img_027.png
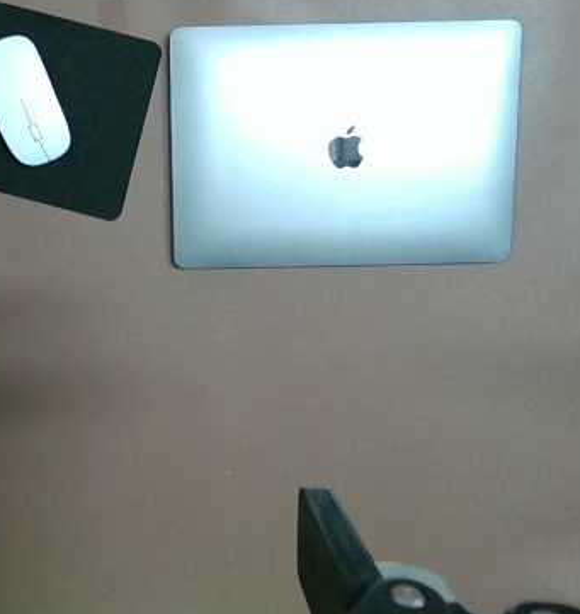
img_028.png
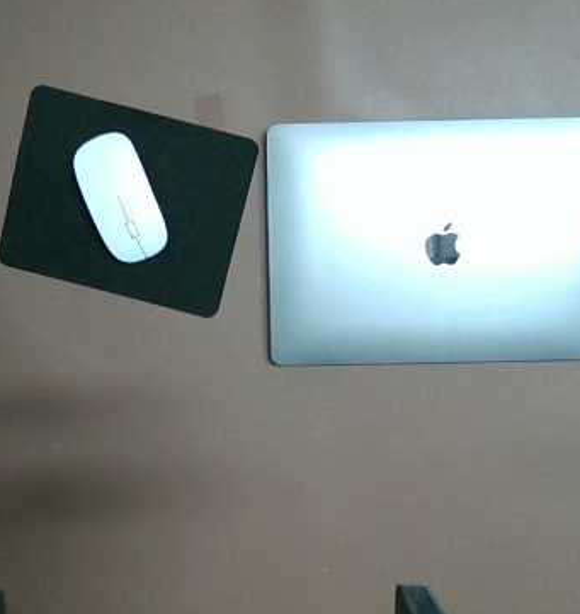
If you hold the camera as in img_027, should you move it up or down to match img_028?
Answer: up
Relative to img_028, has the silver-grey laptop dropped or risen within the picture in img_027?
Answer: risen
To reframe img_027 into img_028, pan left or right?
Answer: left
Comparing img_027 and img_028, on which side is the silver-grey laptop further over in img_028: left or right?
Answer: right
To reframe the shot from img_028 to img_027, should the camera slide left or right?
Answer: right
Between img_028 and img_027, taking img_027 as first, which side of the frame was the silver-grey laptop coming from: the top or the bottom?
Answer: the top
